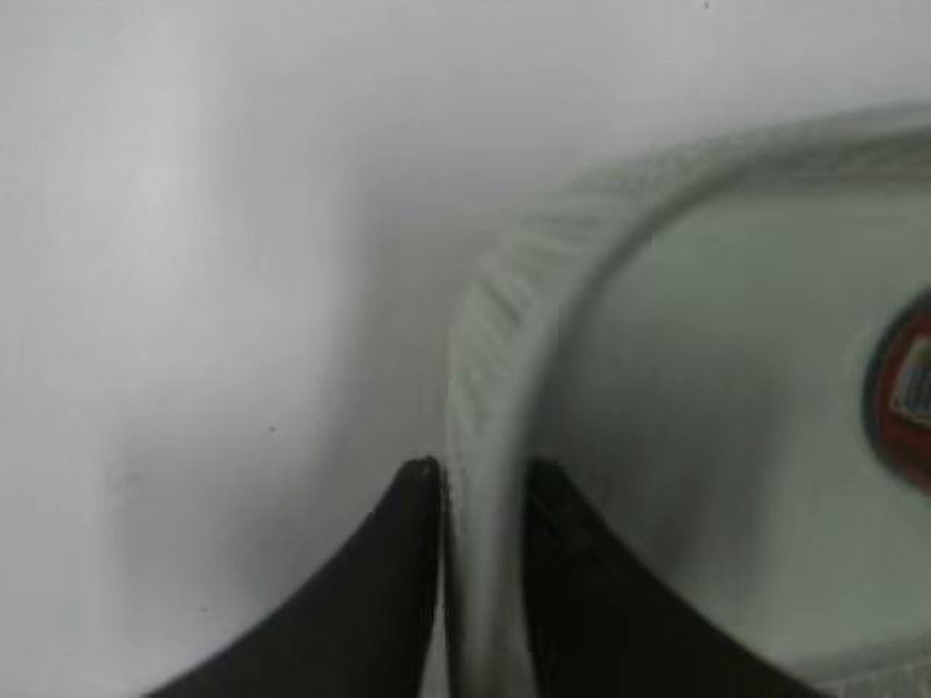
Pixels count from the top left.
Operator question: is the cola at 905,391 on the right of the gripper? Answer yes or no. Yes.
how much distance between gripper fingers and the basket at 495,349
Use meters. 0.046 meters.
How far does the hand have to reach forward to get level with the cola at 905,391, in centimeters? 5.5 centimeters.
